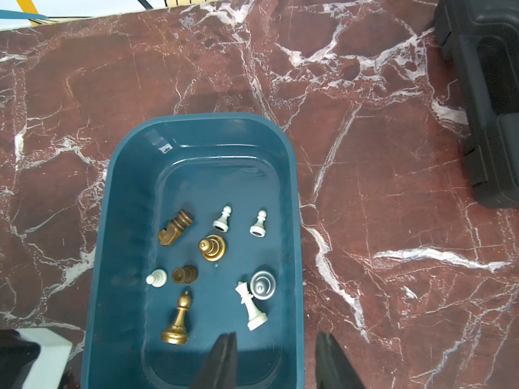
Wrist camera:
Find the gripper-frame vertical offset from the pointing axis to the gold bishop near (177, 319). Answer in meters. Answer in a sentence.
The up/down offset of the gold bishop near (177, 319) from the tool axis, in the gripper's frame, is 0.129 m down.
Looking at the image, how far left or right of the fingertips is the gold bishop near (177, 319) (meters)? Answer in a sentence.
Laterally, the gold bishop near (177, 319) lies away from the gripper tips by 0.092 m left.
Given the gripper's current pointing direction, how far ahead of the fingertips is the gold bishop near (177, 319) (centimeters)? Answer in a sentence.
Measured along the approach axis, the fingertips are short of the gold bishop near (177, 319) by 11.8 cm.
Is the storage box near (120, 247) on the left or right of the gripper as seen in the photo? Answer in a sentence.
In this image, the storage box near (120, 247) sits on the gripper's left.
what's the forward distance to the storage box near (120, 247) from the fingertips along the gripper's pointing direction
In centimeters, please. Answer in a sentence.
The forward distance from the fingertips along the gripper's pointing direction to the storage box near (120, 247) is 13.6 cm.
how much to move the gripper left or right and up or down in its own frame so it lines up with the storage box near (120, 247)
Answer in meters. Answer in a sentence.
To line the gripper up with the storage box near (120, 247) in its own frame, it should move 0.140 m left and 0.064 m down.
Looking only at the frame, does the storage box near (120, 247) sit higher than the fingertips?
Yes.
